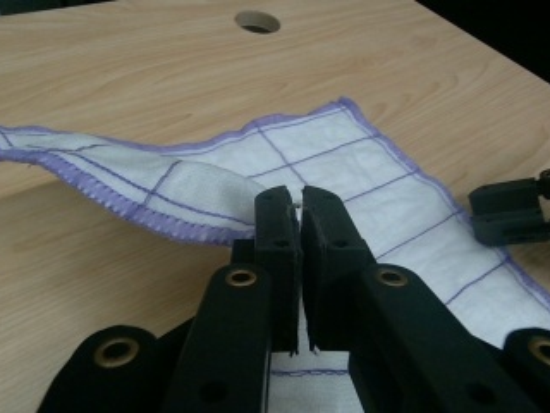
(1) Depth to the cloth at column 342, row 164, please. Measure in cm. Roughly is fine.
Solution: 28 centimeters
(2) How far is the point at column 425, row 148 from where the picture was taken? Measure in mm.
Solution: 317 millimeters
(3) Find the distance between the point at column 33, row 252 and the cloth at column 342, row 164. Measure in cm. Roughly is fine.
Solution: 21 centimeters
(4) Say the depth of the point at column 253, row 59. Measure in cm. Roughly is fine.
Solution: 35 centimeters
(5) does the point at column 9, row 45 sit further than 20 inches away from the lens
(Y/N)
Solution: N
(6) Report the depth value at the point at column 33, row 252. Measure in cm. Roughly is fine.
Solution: 20 centimeters
